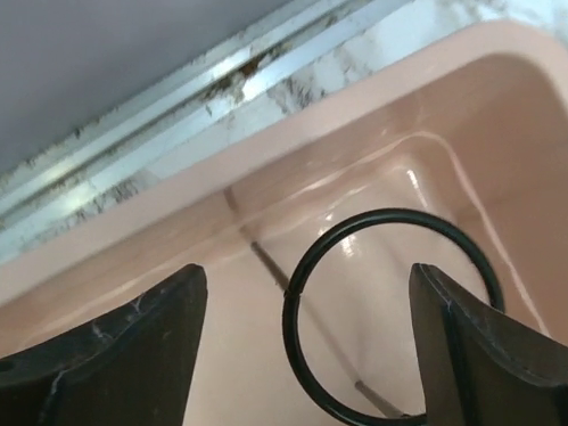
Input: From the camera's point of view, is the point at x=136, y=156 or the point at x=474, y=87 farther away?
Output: The point at x=136, y=156.
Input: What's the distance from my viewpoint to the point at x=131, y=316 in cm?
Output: 10.4 cm.
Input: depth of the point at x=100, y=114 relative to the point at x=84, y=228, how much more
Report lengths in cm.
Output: 16.8 cm.
